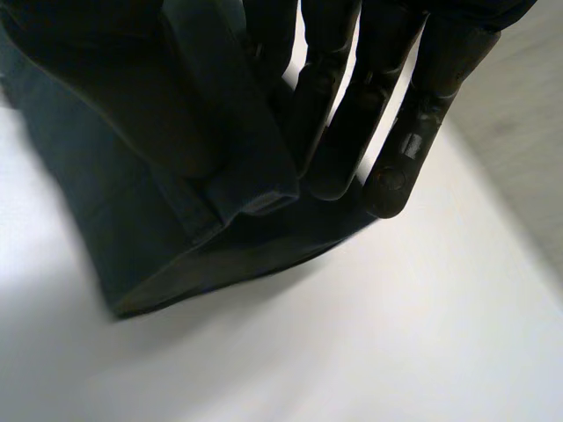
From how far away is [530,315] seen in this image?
50.8cm

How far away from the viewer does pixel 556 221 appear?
21.77 inches

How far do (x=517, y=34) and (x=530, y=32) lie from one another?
1.7cm

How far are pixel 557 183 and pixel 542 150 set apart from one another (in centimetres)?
5.6

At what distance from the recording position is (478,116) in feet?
1.945

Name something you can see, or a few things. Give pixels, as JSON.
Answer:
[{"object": "shorts", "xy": [149, 220]}]

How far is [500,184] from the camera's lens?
59.4 centimetres

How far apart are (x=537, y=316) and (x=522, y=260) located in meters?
0.090

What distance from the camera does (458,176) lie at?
567 millimetres

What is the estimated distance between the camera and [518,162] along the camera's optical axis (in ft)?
1.866

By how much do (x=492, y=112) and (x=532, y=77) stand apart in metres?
0.070

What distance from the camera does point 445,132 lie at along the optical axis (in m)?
0.630

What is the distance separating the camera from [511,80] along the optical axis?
55.0 centimetres

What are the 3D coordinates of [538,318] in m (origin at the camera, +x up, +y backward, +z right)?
(-0.166, -0.515, 0.391)

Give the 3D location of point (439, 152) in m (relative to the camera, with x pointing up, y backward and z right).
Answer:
(0.092, -0.569, 0.265)
